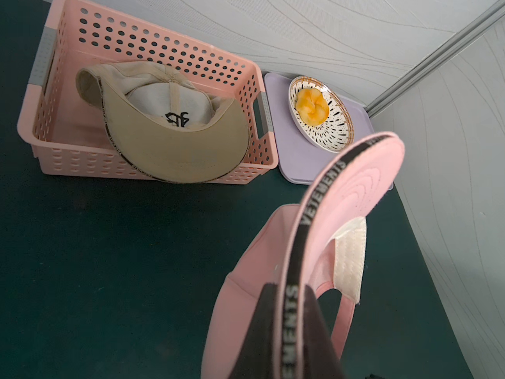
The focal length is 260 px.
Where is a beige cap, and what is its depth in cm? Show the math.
Pixel: (176, 130)
Endpoints: (76, 81), (241, 161)
Span in pixels = √((241 - 76)² + (161 - 81)²) = 183 px
Real span ≈ 23.2 cm
Distance from the camera = focal length · real span / span in pixels = 260 · 23.2 / 183 = 33.0 cm
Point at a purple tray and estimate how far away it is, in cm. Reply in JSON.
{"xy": [303, 159], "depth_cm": 56.5}
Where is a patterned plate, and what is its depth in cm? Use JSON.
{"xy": [332, 135], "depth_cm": 65.4}
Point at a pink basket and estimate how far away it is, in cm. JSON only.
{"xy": [90, 34], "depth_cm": 37.1}
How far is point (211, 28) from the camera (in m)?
0.524
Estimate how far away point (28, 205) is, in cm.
28.2
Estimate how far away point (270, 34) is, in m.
0.568
